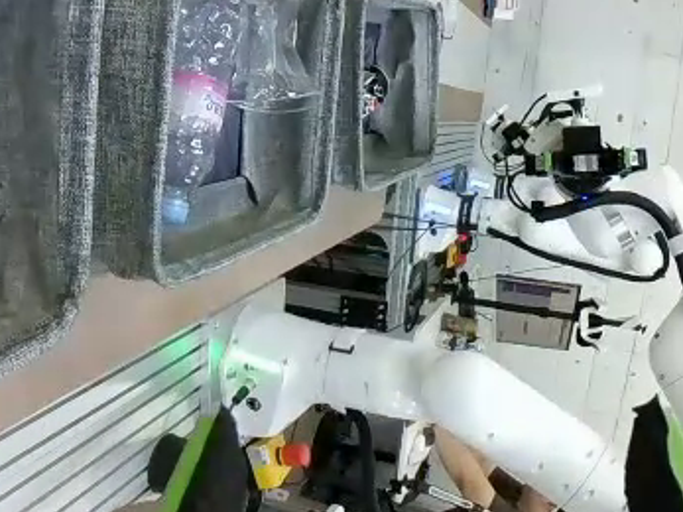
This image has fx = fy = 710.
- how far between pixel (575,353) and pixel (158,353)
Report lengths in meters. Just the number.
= 3.12
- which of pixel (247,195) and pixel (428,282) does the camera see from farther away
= pixel (428,282)
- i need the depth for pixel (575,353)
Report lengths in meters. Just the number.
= 3.58
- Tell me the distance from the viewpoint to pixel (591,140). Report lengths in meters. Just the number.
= 0.87
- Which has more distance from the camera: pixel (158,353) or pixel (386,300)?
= pixel (386,300)
